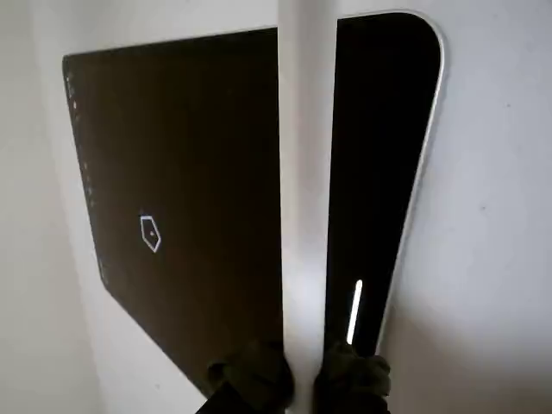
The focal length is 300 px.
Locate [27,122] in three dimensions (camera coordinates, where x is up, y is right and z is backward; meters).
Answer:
(0.116, -0.250, -0.333)

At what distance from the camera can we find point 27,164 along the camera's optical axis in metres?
0.343

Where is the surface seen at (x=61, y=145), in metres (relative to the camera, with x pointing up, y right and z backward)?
(0.089, -0.208, -0.328)

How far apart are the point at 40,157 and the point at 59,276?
15.4 centimetres

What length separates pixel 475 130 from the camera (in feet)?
0.276

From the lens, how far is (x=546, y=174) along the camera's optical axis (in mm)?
77

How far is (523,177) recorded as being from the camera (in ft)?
0.263

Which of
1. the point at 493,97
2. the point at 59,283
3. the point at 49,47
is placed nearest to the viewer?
the point at 493,97

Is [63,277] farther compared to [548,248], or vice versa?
[63,277]

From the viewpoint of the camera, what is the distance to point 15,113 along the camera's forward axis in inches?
12.75

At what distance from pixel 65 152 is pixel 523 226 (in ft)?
1.230

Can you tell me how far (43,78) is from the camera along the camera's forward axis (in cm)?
31.8

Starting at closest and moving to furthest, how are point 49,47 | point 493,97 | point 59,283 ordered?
point 493,97, point 49,47, point 59,283

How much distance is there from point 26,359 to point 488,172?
0.527 meters

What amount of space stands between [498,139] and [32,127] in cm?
41.3

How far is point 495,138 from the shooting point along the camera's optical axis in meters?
0.082

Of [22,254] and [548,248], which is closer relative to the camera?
[548,248]

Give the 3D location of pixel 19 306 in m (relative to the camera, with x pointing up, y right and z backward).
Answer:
(-0.102, -0.296, -0.381)

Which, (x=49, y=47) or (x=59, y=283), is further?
(x=59, y=283)

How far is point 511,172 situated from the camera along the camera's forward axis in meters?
0.082

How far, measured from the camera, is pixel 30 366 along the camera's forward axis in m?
0.410

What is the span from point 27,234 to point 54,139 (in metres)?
0.120

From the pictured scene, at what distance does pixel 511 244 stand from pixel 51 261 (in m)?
0.451
